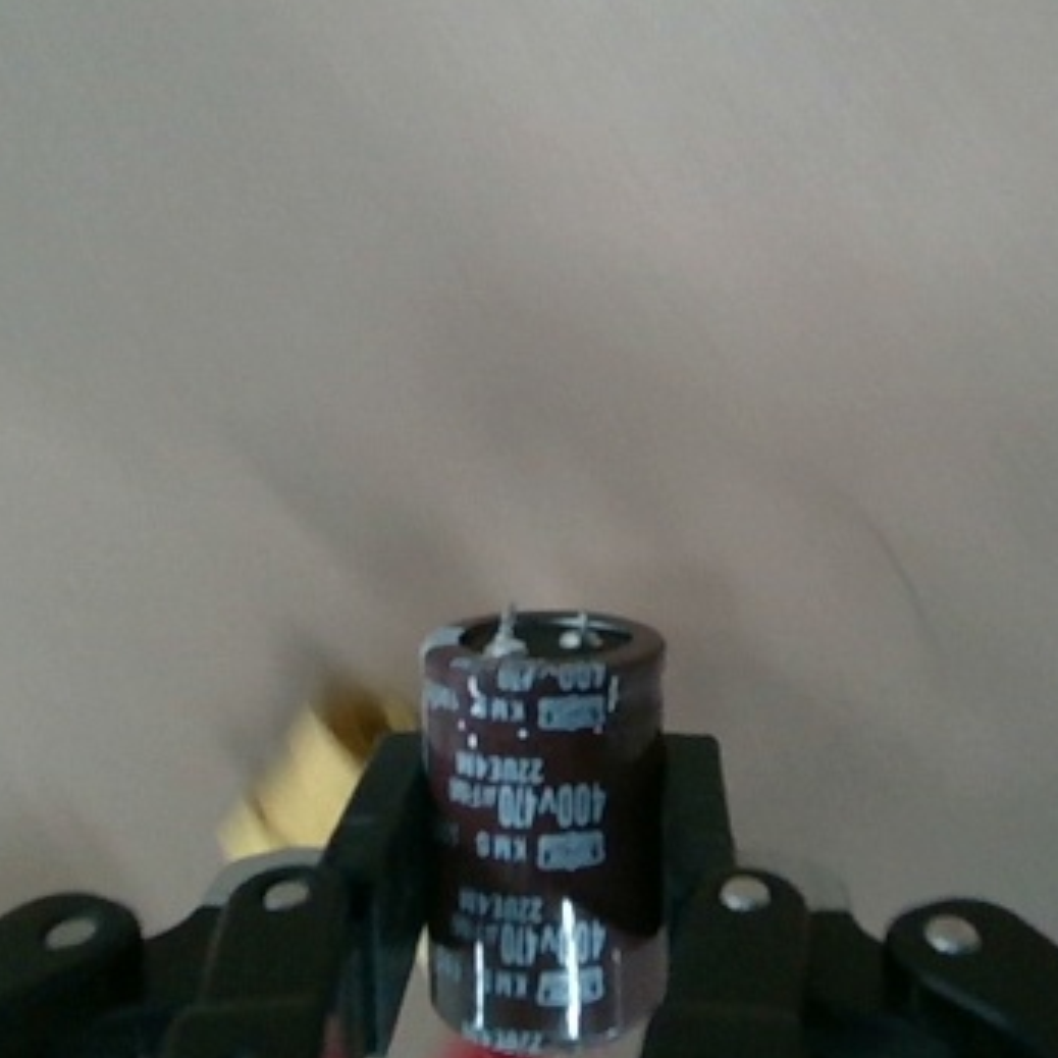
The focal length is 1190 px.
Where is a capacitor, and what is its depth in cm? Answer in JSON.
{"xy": [542, 701], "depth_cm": 13.3}
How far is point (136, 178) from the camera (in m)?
0.218
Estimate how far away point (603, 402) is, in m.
0.211
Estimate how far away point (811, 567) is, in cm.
21.0
